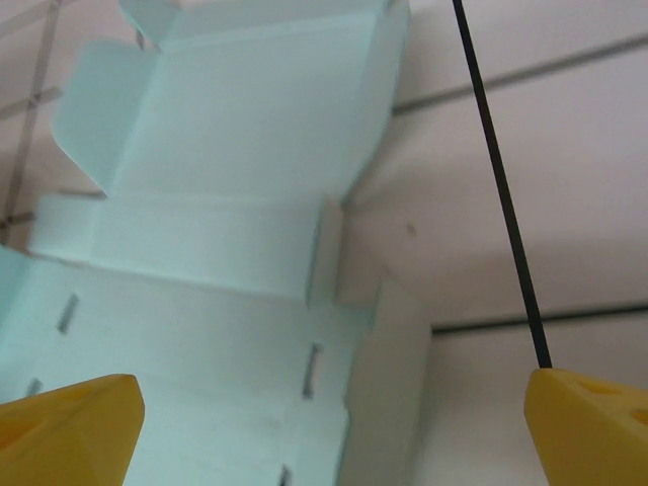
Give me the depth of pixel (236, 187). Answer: ~203 mm
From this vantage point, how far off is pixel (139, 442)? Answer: ~178 mm
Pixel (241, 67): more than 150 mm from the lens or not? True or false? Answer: true
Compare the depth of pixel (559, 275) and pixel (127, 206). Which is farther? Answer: pixel (127, 206)
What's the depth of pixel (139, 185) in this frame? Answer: ~230 mm
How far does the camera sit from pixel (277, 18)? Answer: ~230 mm
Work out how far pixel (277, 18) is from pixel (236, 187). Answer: ~107 mm
